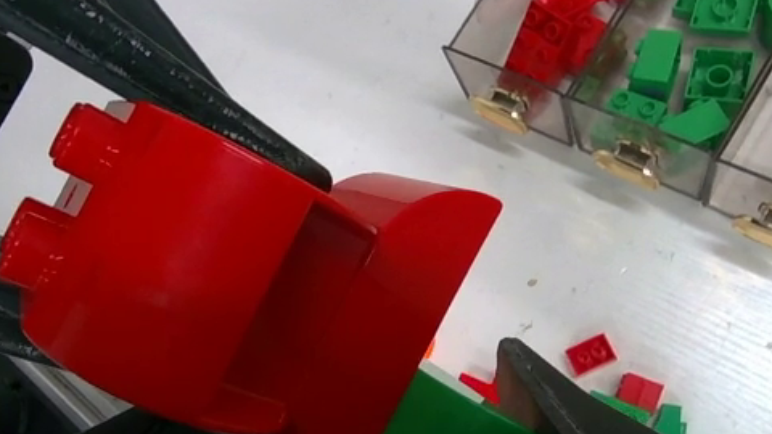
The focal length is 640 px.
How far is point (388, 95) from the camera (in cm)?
44.6
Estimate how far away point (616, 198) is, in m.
0.375
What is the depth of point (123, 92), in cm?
9.2
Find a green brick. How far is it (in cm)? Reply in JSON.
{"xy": [657, 66], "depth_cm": 35.0}
